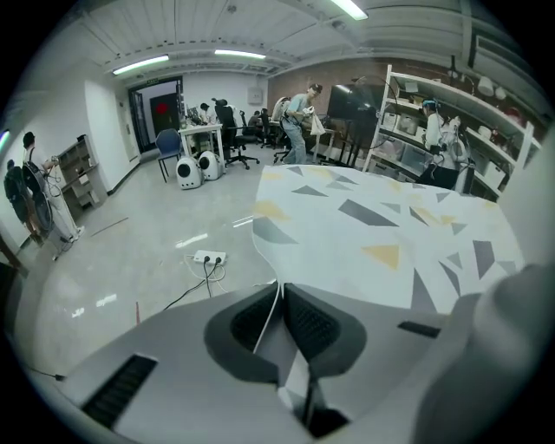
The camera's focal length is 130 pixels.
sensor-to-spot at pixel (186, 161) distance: 1.33 m
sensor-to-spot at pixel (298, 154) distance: 2.00 m
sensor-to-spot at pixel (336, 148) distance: 2.67 m
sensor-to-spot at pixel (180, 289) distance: 0.62 m
